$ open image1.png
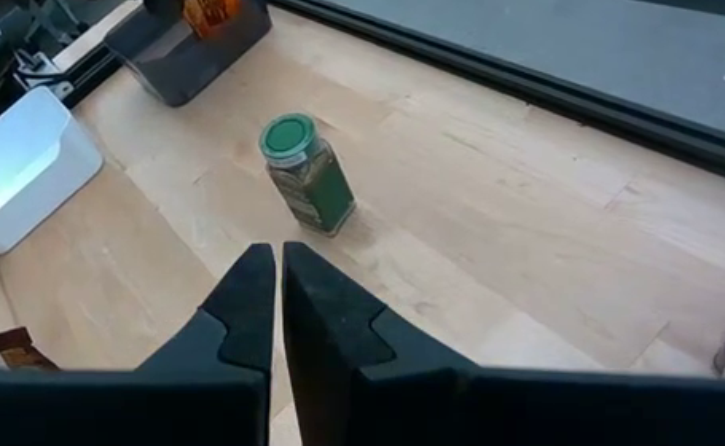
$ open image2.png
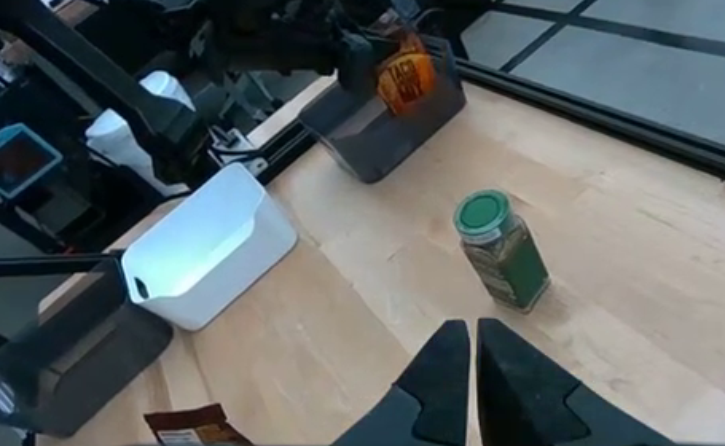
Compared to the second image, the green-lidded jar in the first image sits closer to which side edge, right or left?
left
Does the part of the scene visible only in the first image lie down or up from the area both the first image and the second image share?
down
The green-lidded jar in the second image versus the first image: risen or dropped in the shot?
dropped
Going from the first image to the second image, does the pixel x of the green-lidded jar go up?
yes
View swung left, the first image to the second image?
yes
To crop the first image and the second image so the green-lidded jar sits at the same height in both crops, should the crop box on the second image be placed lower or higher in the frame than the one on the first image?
lower
